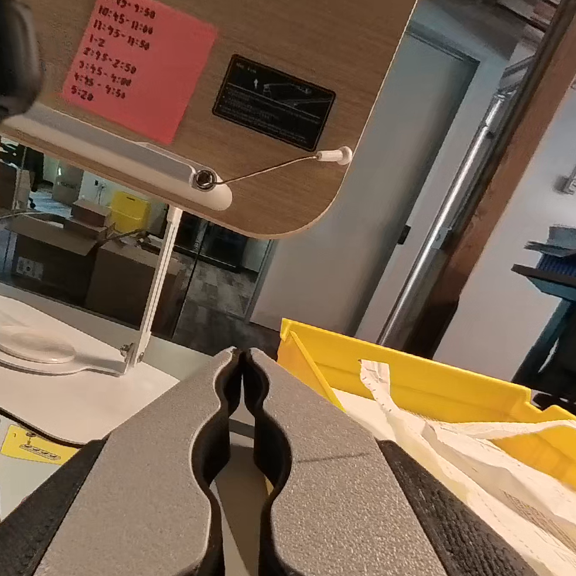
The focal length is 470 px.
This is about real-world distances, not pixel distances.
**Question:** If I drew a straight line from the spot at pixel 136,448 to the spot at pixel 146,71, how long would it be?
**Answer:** Around 299 millimetres

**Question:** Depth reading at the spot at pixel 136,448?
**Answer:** Around 87 millimetres

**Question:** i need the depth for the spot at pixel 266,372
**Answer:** Around 116 millimetres

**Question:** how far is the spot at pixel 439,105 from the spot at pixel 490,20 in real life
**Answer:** Around 558 millimetres

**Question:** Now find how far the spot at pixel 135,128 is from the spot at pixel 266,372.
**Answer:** Around 256 millimetres

